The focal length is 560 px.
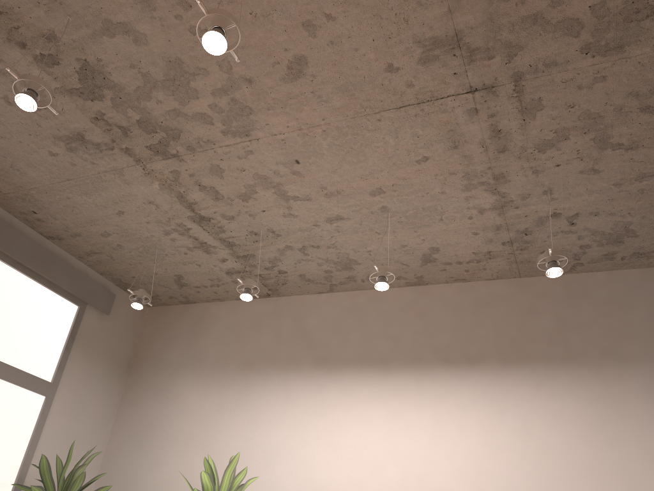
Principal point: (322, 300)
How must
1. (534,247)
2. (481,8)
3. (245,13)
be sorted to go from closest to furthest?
(481,8), (245,13), (534,247)

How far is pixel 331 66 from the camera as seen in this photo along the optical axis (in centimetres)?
227

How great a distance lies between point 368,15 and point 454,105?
1.79 ft

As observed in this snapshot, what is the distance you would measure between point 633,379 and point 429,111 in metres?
1.82

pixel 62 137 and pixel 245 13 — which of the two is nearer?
pixel 245 13

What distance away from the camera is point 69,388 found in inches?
159

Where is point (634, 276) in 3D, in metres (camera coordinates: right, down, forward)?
(1.80, -0.14, 3.25)

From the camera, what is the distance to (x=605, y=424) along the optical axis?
117 inches

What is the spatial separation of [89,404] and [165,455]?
71 centimetres

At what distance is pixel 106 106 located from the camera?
2.66 m

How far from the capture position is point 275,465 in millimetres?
3642

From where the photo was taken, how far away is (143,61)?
2.38m

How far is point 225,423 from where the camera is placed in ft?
13.0

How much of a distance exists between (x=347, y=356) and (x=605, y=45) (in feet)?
7.70

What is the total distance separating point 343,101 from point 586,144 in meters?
1.07

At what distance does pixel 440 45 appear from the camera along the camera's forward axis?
2.11 m

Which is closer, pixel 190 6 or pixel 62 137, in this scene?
pixel 190 6

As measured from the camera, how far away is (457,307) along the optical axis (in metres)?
3.62

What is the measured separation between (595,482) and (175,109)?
9.04 feet

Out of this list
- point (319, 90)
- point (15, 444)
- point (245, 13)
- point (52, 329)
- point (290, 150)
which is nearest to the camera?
point (245, 13)

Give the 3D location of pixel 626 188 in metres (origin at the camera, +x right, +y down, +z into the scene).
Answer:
(1.44, -0.53, 2.67)

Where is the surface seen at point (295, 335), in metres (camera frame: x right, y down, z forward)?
(-0.20, 0.25, 4.05)

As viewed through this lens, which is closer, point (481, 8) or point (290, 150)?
point (481, 8)
